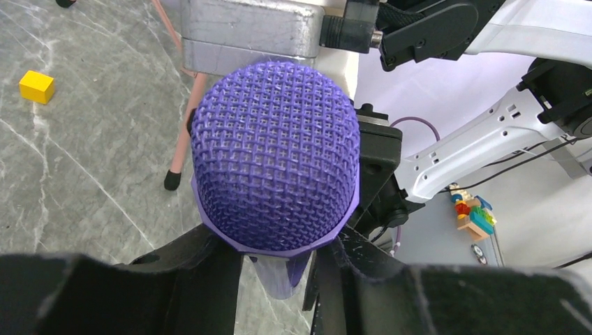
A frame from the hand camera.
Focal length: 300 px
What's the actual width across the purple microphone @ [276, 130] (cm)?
5.0cm
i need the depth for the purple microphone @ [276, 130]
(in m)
0.071m
